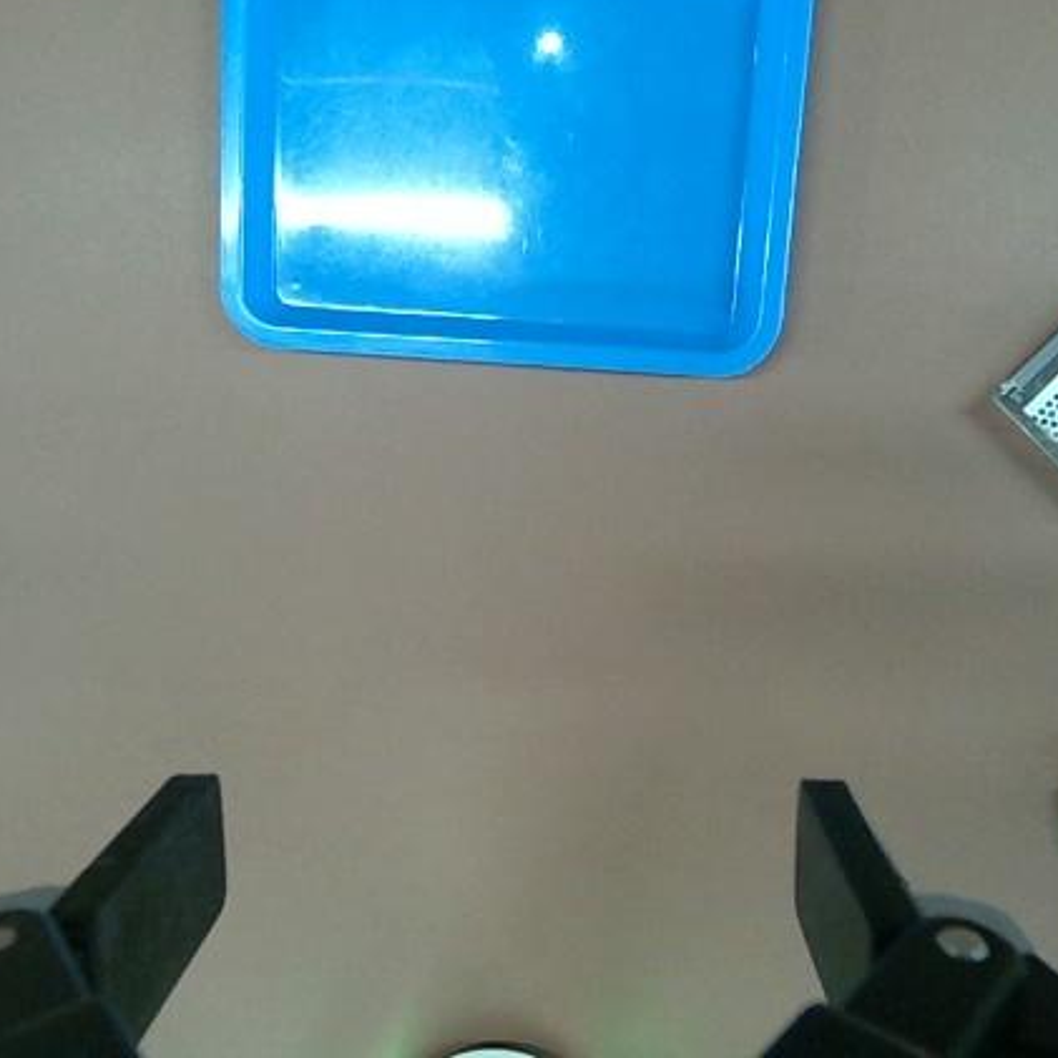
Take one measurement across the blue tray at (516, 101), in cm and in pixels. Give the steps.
Physical size ≈ 33.0 cm
Edge pixels: (224, 106), (798, 141)
Size in pixels = sqrt((798 - 224)^2 + (141 - 106)^2) = 575 px
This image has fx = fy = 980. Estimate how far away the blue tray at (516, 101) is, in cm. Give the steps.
Depth = focal length * physical size / size in pixels = 980 * 33.0 / 575 = 56.2 cm
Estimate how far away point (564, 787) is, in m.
0.65
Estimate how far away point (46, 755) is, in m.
0.66
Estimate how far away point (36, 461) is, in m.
0.62
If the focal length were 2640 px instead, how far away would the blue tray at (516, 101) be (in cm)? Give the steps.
Depth = focal length * physical size / size in pixels = 2640 * 33.0 / 575 = 151.5 cm
